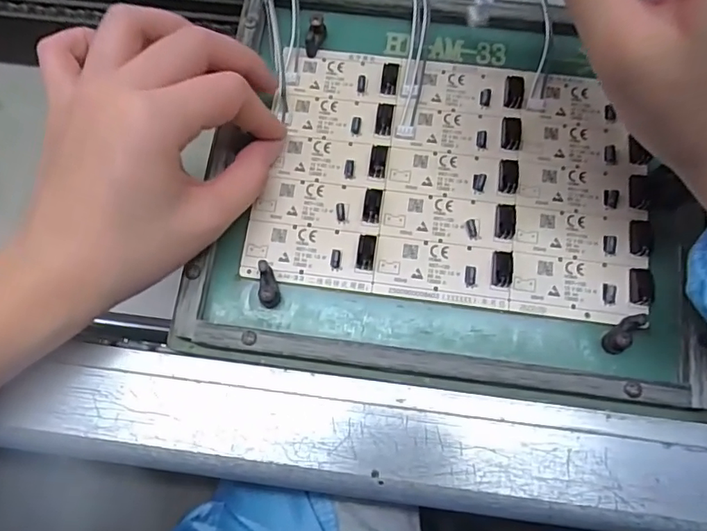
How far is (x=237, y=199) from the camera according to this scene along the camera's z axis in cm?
23.2

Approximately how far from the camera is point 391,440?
223 mm

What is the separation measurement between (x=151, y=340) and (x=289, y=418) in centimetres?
8.0

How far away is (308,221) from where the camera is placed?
0.847ft

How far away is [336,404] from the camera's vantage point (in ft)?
0.748

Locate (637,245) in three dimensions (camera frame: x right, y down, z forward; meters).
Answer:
(0.137, -0.010, 0.250)

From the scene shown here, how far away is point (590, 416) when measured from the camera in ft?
0.754

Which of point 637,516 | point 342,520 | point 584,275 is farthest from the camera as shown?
point 342,520

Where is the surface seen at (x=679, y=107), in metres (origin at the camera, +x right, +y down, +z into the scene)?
(0.107, -0.052, 0.170)

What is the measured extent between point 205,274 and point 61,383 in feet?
0.256

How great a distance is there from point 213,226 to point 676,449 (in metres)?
0.221

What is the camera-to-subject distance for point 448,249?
9.97 inches

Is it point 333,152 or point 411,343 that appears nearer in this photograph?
point 411,343

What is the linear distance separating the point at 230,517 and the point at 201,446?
0.827 ft

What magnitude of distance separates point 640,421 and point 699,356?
0.039 m

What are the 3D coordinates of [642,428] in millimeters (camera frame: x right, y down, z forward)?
(126, 71, 226)

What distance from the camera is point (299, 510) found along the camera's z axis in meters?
0.404

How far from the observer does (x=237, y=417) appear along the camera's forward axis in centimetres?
22.6

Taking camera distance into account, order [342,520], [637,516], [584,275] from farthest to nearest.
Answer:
1. [342,520]
2. [584,275]
3. [637,516]

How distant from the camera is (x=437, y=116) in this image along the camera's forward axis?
0.888 feet

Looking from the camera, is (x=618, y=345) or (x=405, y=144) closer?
(x=618, y=345)

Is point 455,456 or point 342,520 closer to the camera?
point 455,456

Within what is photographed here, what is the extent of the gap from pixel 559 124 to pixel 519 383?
136 mm
